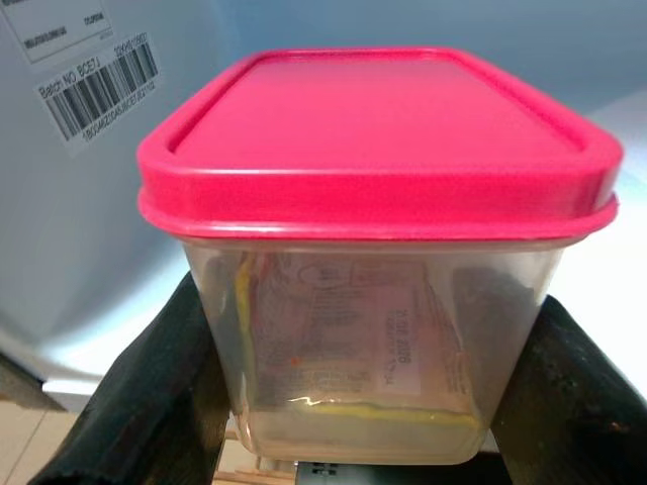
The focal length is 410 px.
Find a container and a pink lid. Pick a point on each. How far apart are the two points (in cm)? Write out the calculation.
Container: at (374, 206), depth ≈ 5.2 cm
Pink lid: at (374, 143), depth ≈ 5.9 cm
Gap in the image plane ≈ 1.0 cm
Depth gap = 5.9 - 5.2 = 0.7 cm
Straight-line distance = √(gap in the image plane² + depth gap²) = √(1.0² + 0.7²) = 1.2 cm
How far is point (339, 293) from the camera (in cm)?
6.2
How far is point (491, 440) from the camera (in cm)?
7.9
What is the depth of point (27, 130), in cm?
13.2
